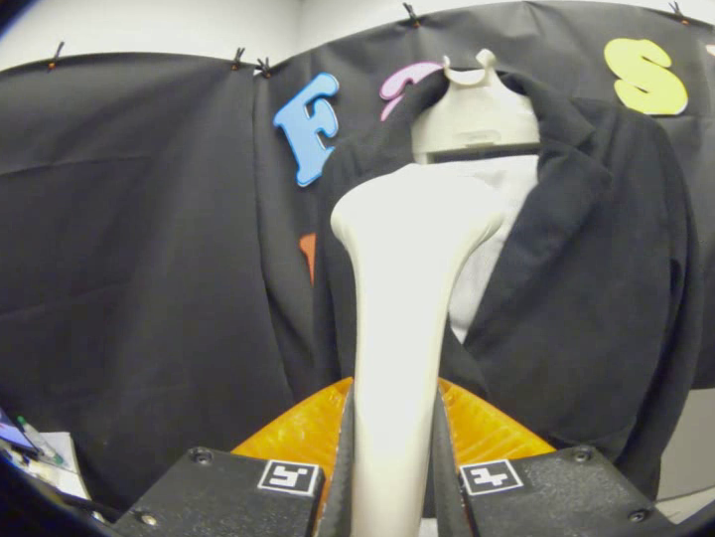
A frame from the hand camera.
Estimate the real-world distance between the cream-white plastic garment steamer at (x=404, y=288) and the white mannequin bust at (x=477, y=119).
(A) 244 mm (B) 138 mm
(A)
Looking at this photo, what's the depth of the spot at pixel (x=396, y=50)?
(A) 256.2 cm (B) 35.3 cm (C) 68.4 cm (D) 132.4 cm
(C)
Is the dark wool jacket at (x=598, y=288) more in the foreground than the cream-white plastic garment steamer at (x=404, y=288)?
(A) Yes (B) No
(B)
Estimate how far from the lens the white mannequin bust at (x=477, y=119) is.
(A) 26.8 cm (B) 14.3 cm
(A)
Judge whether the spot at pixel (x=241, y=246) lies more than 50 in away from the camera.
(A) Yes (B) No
(B)
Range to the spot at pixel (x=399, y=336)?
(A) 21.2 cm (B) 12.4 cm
(B)
